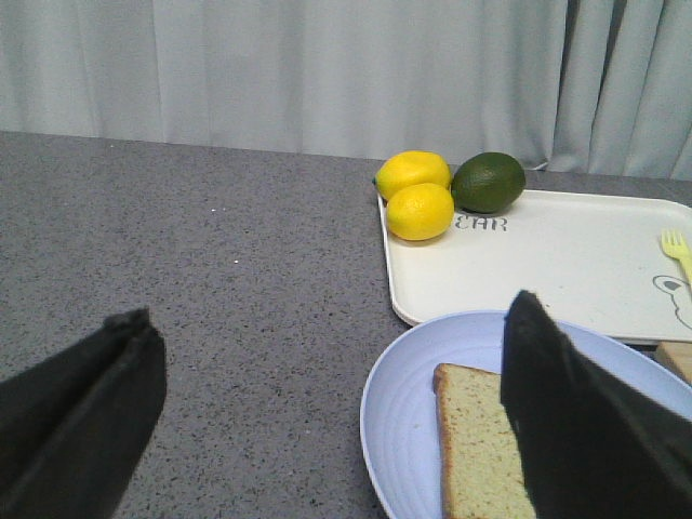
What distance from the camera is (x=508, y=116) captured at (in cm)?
70.9

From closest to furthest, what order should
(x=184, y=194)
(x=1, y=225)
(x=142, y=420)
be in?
(x=142, y=420) → (x=1, y=225) → (x=184, y=194)

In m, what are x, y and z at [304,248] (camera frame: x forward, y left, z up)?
(0.517, 0.042, -0.012)

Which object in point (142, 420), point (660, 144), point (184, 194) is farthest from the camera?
point (660, 144)

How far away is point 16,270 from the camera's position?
0.449 m

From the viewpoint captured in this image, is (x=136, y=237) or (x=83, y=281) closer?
(x=83, y=281)

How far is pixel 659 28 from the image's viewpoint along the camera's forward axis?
26.03 inches

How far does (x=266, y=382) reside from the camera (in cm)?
36.3

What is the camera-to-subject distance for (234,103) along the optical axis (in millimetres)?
693

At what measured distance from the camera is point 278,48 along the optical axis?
0.662 metres

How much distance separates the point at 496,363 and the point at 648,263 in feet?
0.864

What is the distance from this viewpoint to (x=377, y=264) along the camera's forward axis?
502 mm

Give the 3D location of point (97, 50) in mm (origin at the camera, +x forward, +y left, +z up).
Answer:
(657, 306, 228)

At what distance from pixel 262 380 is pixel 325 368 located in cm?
4.6

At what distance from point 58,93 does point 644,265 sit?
0.719 metres

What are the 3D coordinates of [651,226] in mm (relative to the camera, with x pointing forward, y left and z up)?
(620, -353, 10)

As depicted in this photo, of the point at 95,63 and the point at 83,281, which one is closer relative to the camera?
the point at 83,281

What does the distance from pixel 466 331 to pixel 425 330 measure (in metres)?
0.036

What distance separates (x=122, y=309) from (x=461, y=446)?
272 mm

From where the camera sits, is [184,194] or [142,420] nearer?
[142,420]

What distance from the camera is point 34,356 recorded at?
367 millimetres

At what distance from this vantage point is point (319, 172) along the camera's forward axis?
68.0cm

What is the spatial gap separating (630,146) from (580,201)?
0.497ft
